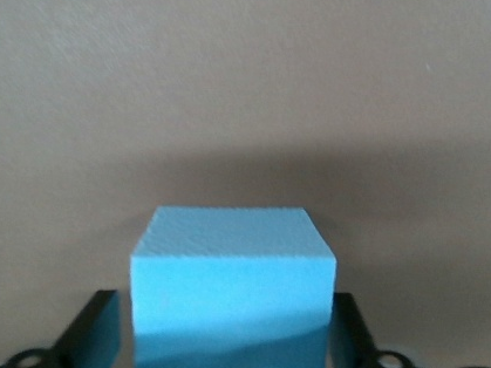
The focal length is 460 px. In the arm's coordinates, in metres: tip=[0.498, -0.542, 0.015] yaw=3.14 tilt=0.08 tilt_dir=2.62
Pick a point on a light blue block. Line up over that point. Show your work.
Light blue block: pixel (230, 308)
Spot straight below the gripper: (224, 309)
Error right in the image ~ 0.002 m
Error up in the image ~ 0.016 m
Image right, in the arm's axes = (cos(yaw), sin(yaw)) = (cos(3.14), sin(3.14)) = (-1.000, 0.002)
Image up, in the arm's axes = (-sin(yaw), cos(yaw)) = (-0.002, -1.000)
Move = error right * image right + error up * image up = 0.002 * (-1.000, 0.002) + 0.016 * (-0.002, -1.000) = (-0.002, -0.016) m
Goal = tip + move = (0.498, -0.542) + (-0.002, -0.016) = (0.496, -0.558) m
Distance to move = sqrt((-0.002)**2 + (-0.016)**2) = 0.016 m
Already lined up (within 0.02 m)? 0.016 < 0.02, so yes
